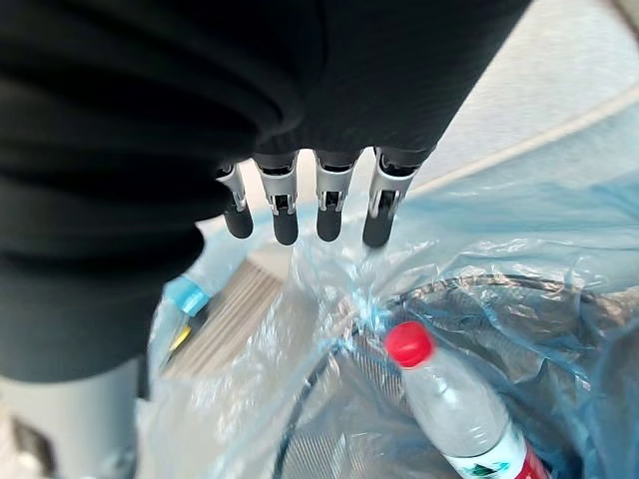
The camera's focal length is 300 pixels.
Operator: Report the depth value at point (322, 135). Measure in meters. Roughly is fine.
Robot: It's about 0.07 meters away.
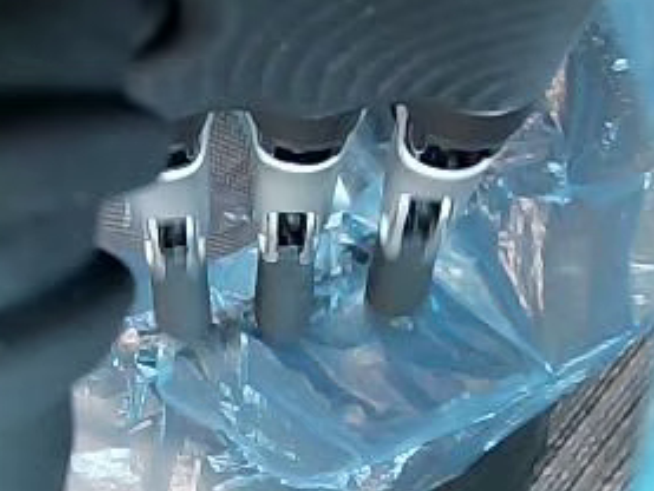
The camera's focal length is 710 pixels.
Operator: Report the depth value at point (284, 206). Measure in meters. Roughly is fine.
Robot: It's about 0.15 meters away.
